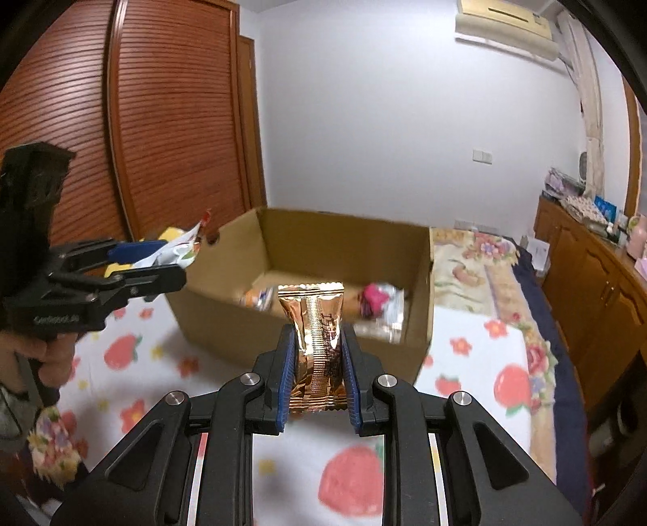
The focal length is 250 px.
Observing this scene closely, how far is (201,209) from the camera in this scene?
40.67 inches

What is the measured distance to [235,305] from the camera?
0.693 ft

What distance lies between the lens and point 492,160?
1.460 m

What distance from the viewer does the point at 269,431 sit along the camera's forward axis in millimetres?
66

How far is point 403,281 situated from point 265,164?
2.229 meters

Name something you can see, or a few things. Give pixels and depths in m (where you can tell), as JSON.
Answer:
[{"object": "pouch", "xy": [182, 246]}, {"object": "orange-and-white packet", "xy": [256, 300]}, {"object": "gold foil snack packet", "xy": [317, 336], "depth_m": 0.119}, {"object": "floral bedspread", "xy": [476, 259], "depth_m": 0.998}, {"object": "cardboard box", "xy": [343, 238], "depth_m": 0.400}, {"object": "slatted wooden wardrobe", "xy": [161, 121], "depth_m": 0.708}]

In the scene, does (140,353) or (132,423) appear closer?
(132,423)

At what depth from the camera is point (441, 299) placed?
79.4cm

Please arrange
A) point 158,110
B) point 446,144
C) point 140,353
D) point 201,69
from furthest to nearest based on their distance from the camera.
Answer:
point 446,144 > point 201,69 > point 158,110 > point 140,353

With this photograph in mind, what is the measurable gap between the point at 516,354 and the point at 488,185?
1885 mm

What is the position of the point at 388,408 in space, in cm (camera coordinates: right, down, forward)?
(2.3, 4.5, 6.8)

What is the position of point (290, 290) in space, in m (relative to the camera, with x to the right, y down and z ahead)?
(-0.014, 0.012, 0.132)

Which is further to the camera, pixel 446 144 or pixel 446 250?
pixel 446 144

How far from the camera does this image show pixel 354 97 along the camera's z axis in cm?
164.0

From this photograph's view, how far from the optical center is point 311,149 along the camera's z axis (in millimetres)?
2019

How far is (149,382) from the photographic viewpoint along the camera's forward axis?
253 millimetres

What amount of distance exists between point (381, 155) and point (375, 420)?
2070 millimetres

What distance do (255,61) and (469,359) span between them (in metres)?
2.616
